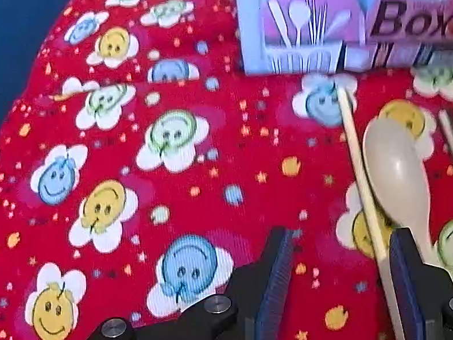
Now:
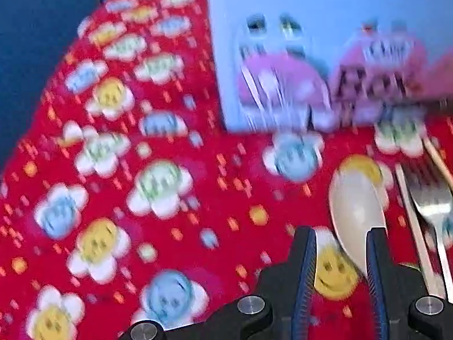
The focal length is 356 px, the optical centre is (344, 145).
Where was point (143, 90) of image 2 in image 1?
[150, 36]
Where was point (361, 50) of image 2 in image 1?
out of view
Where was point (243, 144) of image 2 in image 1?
[267, 88]
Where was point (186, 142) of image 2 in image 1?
[202, 88]
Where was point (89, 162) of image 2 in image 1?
[90, 117]
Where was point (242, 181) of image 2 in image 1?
[268, 128]
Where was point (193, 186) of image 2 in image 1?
[212, 136]
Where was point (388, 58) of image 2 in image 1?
out of view
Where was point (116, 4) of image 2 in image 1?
out of view
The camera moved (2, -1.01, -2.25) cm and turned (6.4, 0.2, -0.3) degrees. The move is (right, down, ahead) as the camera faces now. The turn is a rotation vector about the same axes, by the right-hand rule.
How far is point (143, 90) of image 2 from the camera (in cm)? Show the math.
Same point in image 1: (150, 36)
Lens distortion: too large to triangulate
Estimated depth: about 24.8 cm
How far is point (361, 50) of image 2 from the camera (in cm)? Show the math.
Same point in image 1: out of view, so can't triangulate
Estimated depth: about 19.3 cm
